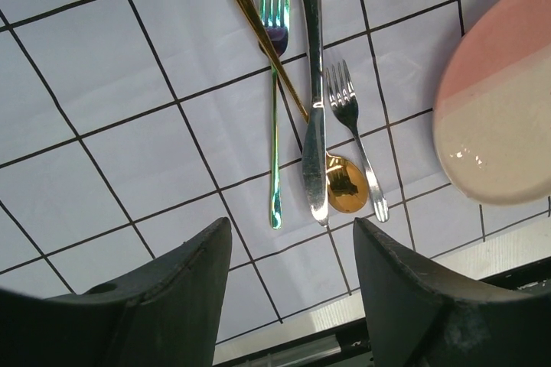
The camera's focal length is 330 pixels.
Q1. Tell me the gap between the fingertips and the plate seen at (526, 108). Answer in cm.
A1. 29.1

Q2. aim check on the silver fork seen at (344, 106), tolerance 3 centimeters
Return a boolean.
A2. false

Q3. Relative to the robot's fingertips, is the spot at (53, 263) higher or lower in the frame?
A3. lower

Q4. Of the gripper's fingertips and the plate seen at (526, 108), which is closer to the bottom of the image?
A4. the gripper's fingertips

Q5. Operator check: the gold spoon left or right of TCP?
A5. right

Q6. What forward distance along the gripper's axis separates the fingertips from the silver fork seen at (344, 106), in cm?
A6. 15.2

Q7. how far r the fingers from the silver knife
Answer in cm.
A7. 15.3

